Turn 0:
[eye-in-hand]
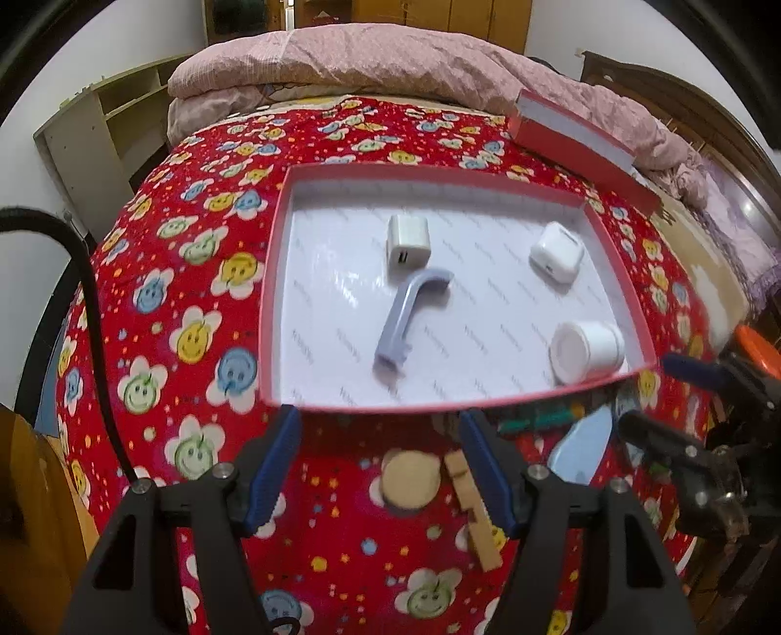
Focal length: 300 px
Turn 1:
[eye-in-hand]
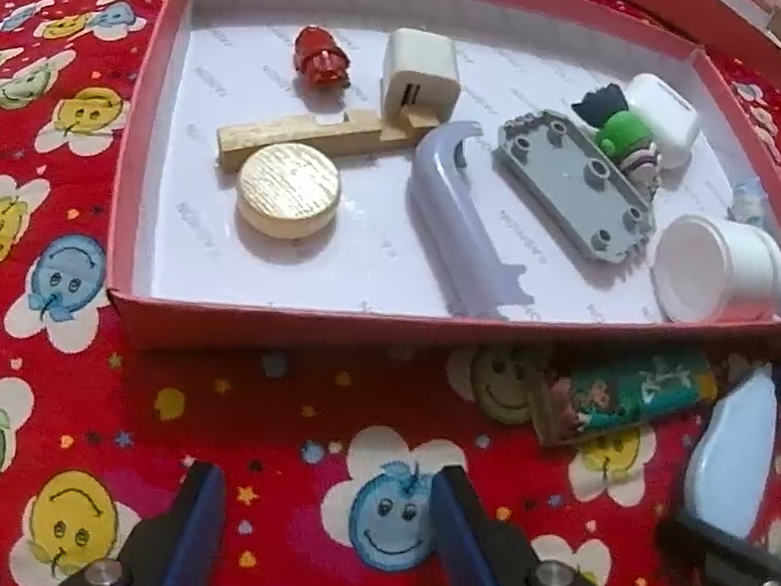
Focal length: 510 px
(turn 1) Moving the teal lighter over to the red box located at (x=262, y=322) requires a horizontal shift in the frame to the left.
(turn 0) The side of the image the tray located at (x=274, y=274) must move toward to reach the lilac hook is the right.
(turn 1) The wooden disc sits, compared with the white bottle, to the left in the photo.
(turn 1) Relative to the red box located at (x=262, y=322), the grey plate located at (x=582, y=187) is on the right in the image.
